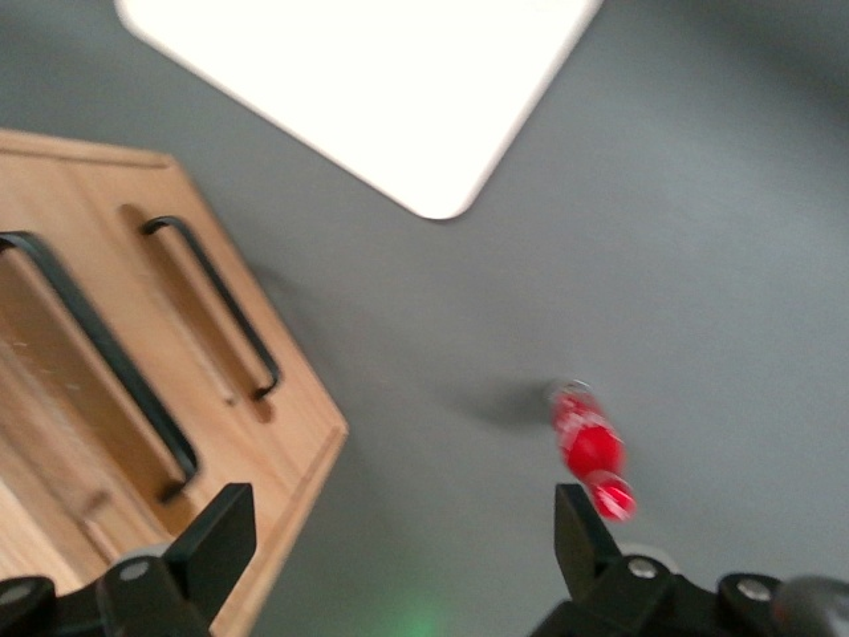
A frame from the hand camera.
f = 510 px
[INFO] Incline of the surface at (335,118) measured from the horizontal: 0°
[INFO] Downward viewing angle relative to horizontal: 74°
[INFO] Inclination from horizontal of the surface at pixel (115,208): 89°
